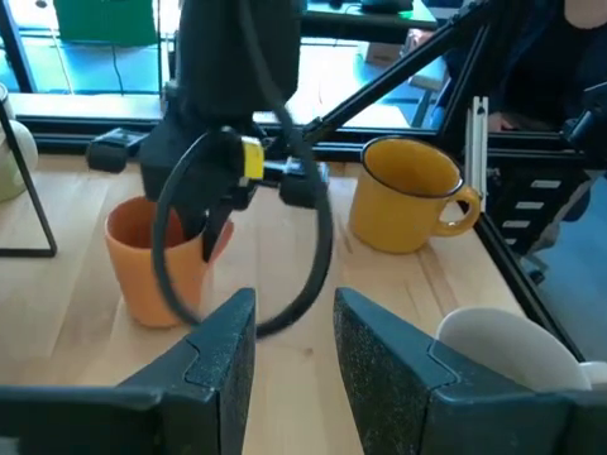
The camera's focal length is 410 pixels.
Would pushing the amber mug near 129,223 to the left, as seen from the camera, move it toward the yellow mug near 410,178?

no

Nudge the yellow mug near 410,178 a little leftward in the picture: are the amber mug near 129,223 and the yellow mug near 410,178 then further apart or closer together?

closer together

